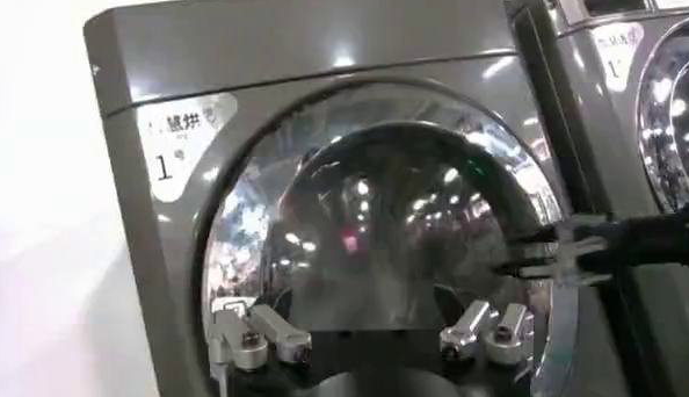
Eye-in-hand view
pixel x=261, y=100-to-pixel x=559, y=297 depth gap ... 2.2 inches
pixel x=652, y=204 distance to camera ... 21.1 inches
farther item, pixel x=590, y=19 vs pixel x=262, y=114 ... pixel x=590, y=19
range to pixel x=681, y=59 ... 23.6 inches
distance between pixel x=686, y=35 and pixel x=262, y=114 ... 27.2 inches
pixel x=559, y=297 → pixel x=681, y=59 length ... 18.7 inches
pixel x=686, y=35 depth estimate ... 23.8 inches
range pixel x=261, y=100 to pixel x=652, y=204 ... 21.9 inches
